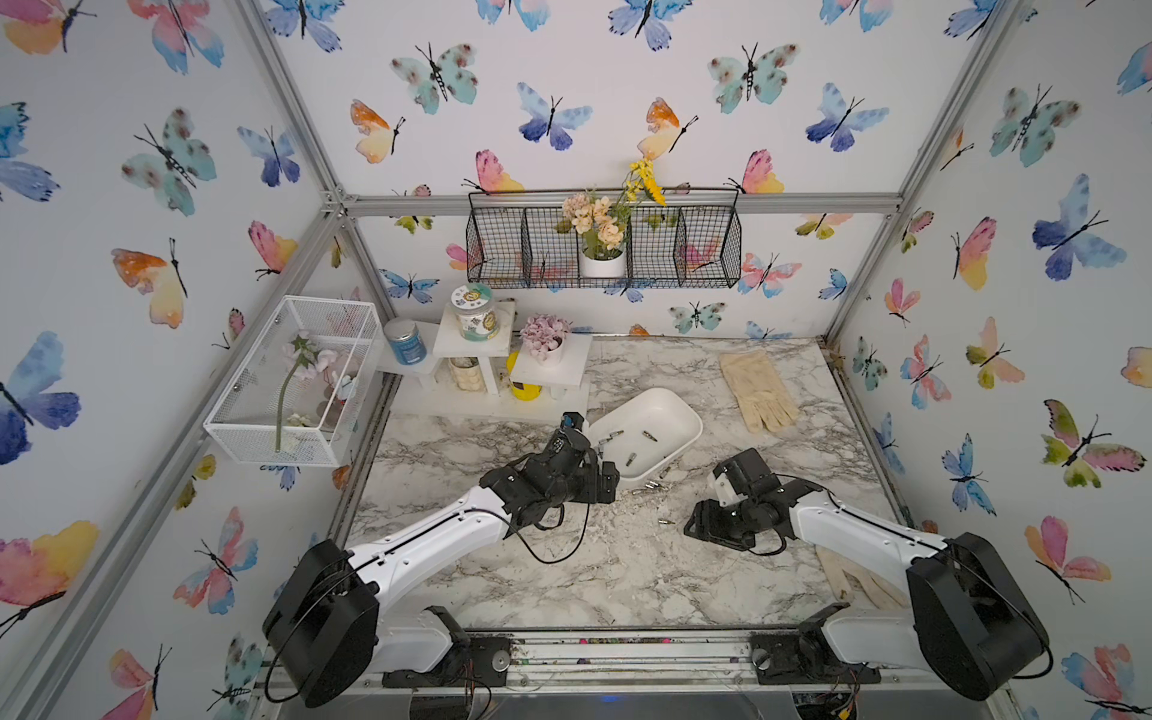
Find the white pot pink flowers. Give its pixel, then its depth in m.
(545, 335), 0.885 m
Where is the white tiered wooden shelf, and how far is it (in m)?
(496, 380), 1.070 m
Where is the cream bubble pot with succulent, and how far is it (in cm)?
(467, 372), 105.2 cm
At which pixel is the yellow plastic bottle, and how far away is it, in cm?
(524, 392), 105.2 cm
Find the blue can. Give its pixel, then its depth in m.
(408, 345), 0.921 m
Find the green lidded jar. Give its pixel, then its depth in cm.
(477, 317), 85.9 cm
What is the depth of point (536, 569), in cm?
85.2
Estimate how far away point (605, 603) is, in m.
0.818
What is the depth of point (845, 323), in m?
1.202
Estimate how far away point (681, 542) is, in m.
0.886
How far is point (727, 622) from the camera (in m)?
0.800
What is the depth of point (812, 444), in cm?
102.8
